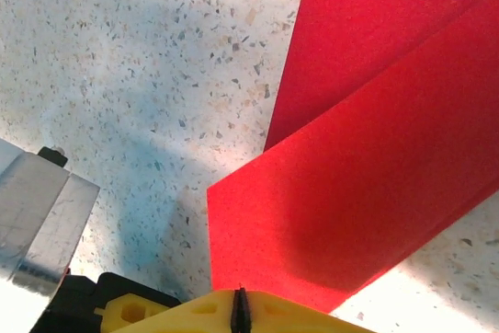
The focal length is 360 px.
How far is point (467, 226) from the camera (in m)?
0.090
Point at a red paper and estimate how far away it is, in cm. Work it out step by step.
Location: (342, 200)
Edge pixels: (347, 98), (439, 230)
Apparent size = sqrt((439 - 347)^2 + (230 - 98)^2) = 161 px
Physical size ≈ 4.0 cm
Depth = focal length * physical size / apparent size = 360 * 4.0 / 161 = 8.9 cm
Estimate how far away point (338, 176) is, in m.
0.098
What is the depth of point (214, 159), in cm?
14.3
